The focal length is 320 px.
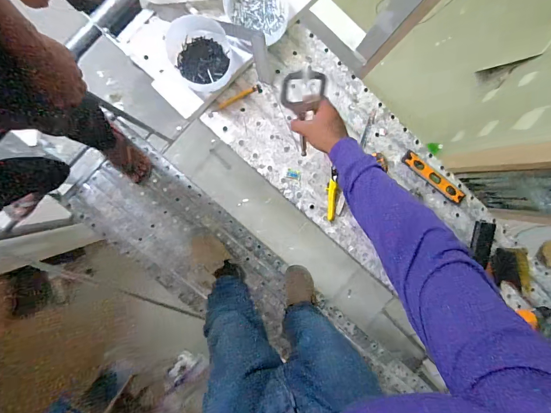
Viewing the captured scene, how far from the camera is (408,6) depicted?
1014mm

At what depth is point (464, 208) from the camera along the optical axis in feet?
3.017

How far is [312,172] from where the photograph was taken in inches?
35.06

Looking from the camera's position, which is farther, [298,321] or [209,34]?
[298,321]

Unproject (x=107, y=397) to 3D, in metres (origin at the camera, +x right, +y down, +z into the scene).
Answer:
(-1.061, 1.219, 2.159)

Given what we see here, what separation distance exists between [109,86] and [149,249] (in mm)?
1691

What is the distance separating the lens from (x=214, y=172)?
242.1 cm

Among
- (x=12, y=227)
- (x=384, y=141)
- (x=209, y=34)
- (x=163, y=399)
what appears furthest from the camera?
(x=163, y=399)

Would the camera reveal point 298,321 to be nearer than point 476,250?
No

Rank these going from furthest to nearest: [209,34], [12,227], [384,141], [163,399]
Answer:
[163,399] > [12,227] > [384,141] > [209,34]

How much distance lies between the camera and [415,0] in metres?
0.963

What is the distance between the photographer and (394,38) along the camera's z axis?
3.790 feet

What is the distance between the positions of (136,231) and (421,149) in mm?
1051

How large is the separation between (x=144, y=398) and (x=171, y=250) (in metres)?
1.604

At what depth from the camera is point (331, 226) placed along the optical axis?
0.901m

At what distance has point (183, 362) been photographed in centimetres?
247.6

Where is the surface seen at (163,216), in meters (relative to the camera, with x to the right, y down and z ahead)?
(-0.424, 0.040, 1.290)

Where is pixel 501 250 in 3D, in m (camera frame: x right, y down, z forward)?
(0.673, 0.130, 0.907)

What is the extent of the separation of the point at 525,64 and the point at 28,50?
278.8cm

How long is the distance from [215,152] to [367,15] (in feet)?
4.575

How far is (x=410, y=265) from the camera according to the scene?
400mm

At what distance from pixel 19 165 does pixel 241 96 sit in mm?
825

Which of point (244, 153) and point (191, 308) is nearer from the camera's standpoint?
point (244, 153)
